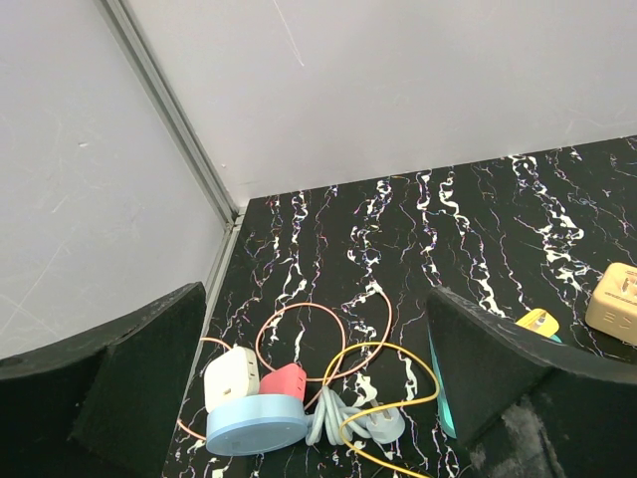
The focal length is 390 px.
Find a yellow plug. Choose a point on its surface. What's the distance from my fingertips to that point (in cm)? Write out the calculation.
Where the fingertips would meet: at (314, 293), depth ≈ 14.9 cm
Yellow plug: at (611, 314), depth ≈ 39.2 cm
Ahead = object depth - fingertip depth = 39.2 - 14.9 = 24.3 cm
Right of the fingertips ≈ 30.0 cm
Down from the fingertips ≈ 5.4 cm
Distance = √(ahead² + right² + down²) = √(24.3² + 30.0² + 5.4²) = 39.0 cm
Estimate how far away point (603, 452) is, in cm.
6.2
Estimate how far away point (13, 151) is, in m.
0.393
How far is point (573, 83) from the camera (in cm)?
58.6
